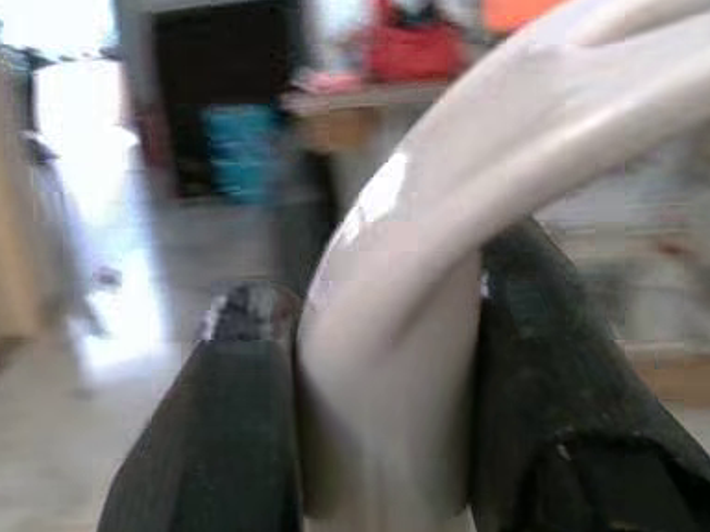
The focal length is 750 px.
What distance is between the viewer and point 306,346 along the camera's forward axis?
0.243ft

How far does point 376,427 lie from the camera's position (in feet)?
0.246

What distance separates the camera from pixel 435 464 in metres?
0.078

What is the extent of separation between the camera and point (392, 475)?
7.8cm

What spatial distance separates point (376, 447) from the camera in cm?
7.6

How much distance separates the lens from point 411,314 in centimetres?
6.8

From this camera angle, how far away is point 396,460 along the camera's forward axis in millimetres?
77
